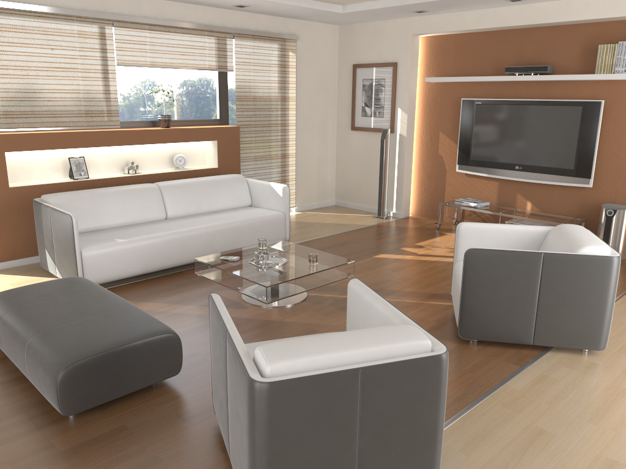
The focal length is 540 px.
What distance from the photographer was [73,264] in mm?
4233

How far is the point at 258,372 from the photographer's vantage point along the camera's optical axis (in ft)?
5.97

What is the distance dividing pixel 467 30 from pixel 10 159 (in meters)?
5.02

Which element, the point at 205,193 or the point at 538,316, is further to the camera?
the point at 205,193

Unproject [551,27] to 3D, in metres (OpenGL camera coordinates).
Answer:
(2.52, 2.18, -5.72)

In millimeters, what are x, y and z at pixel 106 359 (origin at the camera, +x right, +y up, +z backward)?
(-1016, -617, -2661)

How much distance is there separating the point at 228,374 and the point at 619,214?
4609 mm

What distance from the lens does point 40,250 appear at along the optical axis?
475 cm

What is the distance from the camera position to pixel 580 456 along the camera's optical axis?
2433 millimetres

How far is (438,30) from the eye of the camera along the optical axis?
21.0 ft

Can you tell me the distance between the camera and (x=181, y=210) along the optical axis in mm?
5411

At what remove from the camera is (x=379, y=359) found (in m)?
1.93

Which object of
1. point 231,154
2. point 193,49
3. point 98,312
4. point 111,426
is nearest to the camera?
point 111,426

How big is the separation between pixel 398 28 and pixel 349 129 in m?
1.49

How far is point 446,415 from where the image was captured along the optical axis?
108 inches

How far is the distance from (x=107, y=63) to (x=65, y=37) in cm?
44

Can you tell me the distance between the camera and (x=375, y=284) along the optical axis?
4.63 meters

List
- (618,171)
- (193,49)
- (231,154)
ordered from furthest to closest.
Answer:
(231,154) → (193,49) → (618,171)

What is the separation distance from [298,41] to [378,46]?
3.39 feet

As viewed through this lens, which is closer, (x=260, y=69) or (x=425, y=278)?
(x=425, y=278)

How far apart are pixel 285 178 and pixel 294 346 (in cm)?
550

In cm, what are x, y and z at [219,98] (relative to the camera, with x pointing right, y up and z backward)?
(-113, 166, -659)

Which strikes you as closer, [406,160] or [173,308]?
[173,308]
